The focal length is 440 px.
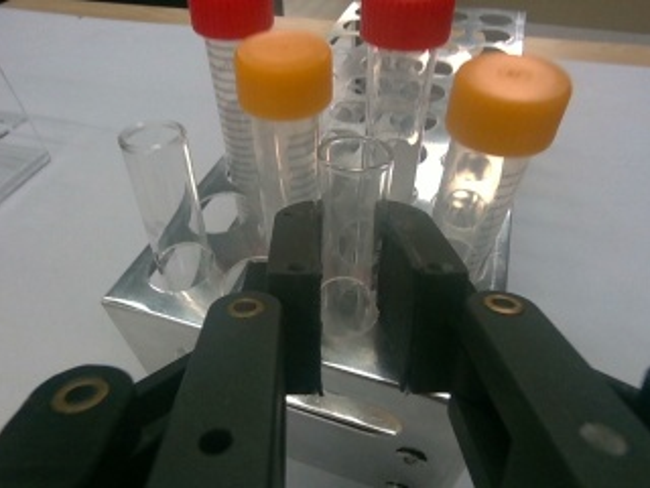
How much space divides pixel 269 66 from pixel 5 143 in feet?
0.883

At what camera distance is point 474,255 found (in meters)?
0.095

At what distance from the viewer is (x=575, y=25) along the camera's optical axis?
1.328 m

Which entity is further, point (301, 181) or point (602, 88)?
point (602, 88)

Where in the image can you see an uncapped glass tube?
(352, 218)

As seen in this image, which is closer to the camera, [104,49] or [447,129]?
[447,129]

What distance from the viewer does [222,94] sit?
0.407 feet

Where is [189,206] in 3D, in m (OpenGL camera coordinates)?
(-0.035, 0.010, -0.113)

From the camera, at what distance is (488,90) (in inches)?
3.06

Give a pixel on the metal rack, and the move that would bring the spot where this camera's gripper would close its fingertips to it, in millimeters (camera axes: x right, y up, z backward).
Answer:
(191, 306), offset (-41, -10, -2)

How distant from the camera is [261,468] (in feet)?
0.148

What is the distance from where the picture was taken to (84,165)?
285 mm

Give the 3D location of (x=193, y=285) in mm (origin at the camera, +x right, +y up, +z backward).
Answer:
(-36, -11, -119)

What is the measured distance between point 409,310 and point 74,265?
0.203m

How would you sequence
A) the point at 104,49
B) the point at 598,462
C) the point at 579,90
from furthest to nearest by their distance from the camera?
the point at 104,49
the point at 579,90
the point at 598,462

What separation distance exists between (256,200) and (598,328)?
0.159m

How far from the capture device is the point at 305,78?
0.289ft

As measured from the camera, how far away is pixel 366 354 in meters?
0.092

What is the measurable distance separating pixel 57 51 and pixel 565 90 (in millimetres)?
480
